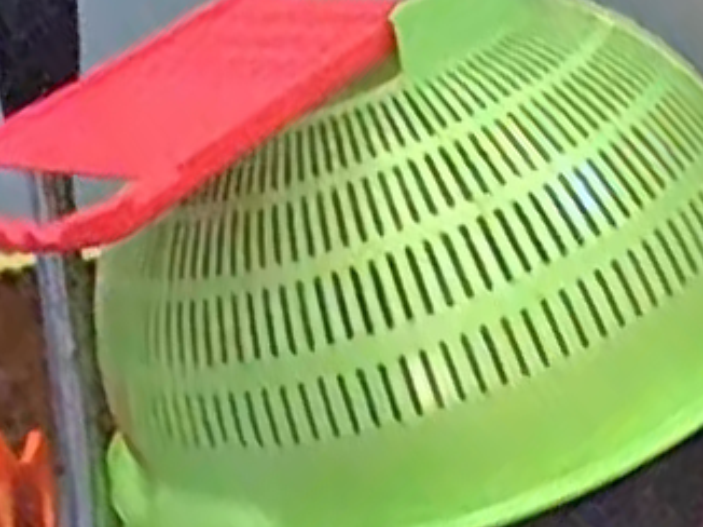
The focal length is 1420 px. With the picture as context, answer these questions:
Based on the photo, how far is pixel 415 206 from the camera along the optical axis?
37.9cm

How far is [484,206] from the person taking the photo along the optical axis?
0.379 metres

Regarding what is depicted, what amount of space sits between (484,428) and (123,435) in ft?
0.390

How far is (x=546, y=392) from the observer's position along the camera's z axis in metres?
0.377

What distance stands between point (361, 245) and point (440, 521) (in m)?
0.077

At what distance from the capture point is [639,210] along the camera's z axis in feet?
1.274

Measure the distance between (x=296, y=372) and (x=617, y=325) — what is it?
87 millimetres

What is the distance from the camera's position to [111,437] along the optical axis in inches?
17.18

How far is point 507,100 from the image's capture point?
0.395m

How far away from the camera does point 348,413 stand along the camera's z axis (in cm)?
38.1

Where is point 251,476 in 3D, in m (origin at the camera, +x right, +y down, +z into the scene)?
(-0.028, 0.059, 0.398)

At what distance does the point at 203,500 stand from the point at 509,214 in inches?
4.83

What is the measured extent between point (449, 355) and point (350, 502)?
0.049 metres

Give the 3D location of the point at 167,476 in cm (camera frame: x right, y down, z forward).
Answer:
(-5.5, 6.4, 42.7)

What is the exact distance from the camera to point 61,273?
41.8 cm

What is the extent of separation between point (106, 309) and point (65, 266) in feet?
0.071

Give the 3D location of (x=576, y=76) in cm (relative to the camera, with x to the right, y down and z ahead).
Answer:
(6.3, -5.3, 40.3)

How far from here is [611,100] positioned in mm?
402
